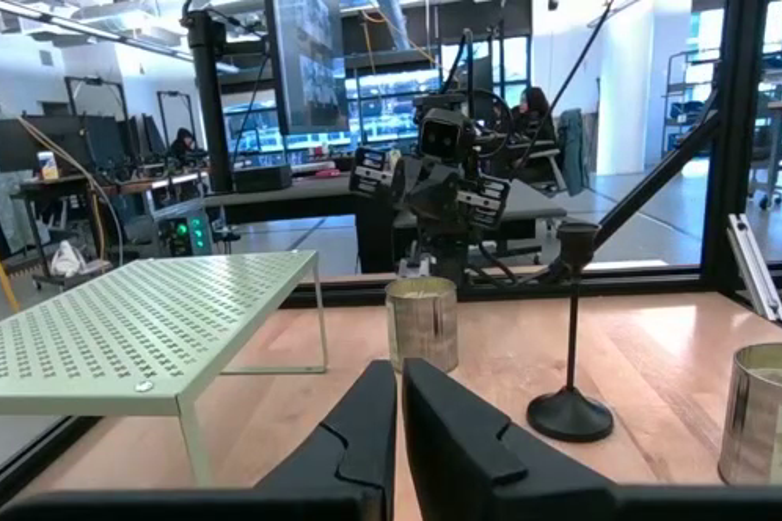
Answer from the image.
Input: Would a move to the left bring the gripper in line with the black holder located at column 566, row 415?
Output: no
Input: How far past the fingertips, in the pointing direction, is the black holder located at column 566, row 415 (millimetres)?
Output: approximately 265 millimetres
